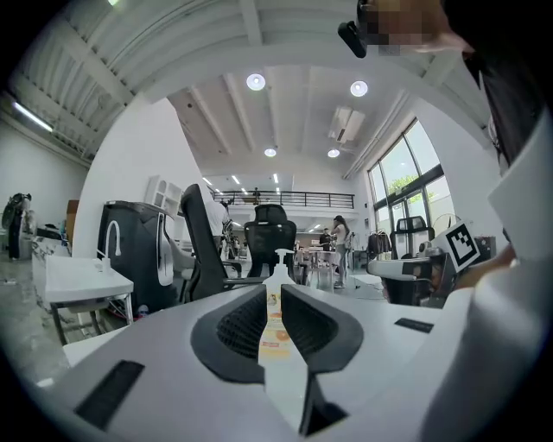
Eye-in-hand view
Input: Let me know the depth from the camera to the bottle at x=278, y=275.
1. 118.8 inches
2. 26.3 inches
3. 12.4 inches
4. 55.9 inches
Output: 3
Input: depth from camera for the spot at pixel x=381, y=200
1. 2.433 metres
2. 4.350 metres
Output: 2
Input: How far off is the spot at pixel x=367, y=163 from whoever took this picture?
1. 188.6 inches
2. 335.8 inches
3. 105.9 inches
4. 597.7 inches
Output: 1
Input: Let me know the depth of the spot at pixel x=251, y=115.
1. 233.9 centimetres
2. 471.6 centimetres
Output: 2
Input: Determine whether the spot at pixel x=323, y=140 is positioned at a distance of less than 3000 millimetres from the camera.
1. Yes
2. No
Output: 2
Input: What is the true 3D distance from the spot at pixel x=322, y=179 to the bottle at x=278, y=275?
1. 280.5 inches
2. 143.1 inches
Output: 1
